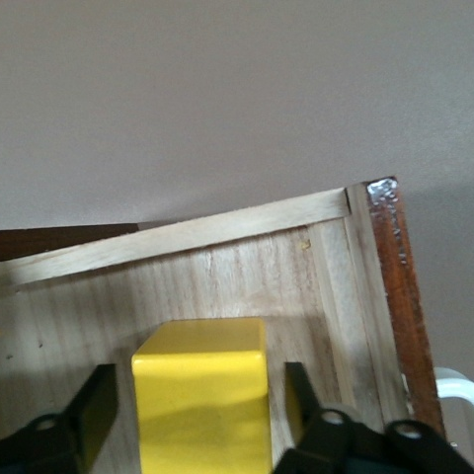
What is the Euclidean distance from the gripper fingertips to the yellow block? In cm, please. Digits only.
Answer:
3.0
